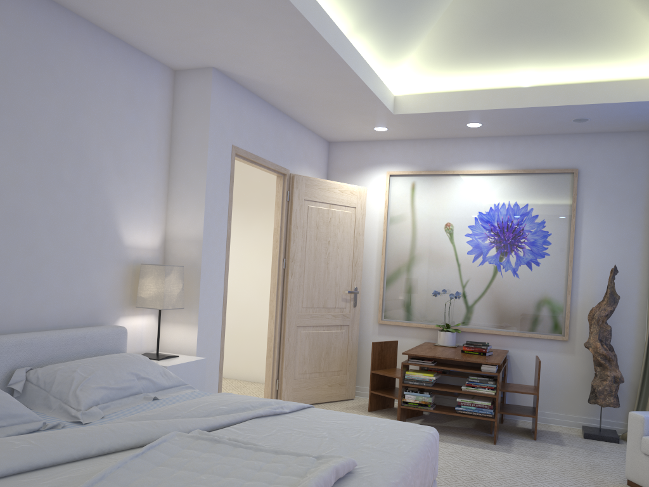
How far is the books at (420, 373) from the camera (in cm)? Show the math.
Endpoints: (405, 373), (439, 374)
Physical size ≈ 27.0 cm
Size in the image = √((439 - 405)² + (374 - 373)²) = 34 px
Focal length ≈ 560 px
Depth = focal length × physical size / size in the image = 560 × 27.0 / 34 = 444.7 cm
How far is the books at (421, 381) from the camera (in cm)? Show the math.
Endpoints: (403, 381), (434, 383)
Physical size ≈ 24.6 cm
Size in the image = √((434 - 403)² + (383 - 381)²) = 31 px
Depth = focal length × physical size / size in the image = 560 × 24.6 / 31 = 444.4 cm
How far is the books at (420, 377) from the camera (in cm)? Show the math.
Endpoints: (404, 375), (439, 377)
Physical size ≈ 27.6 cm
Size in the image = √((439 - 404)² + (377 - 375)²) = 35 px
Depth = focal length × physical size / size in the image = 560 × 27.6 / 35 = 441.6 cm
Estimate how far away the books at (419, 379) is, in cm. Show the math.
Endpoints: (404, 378), (436, 379)
Physical size ≈ 25.7 cm
Size in the image = √((436 - 404)² + (379 - 378)²) = 32 px
Depth = focal length × physical size / size in the image = 560 × 25.7 / 32 = 449.8 cm
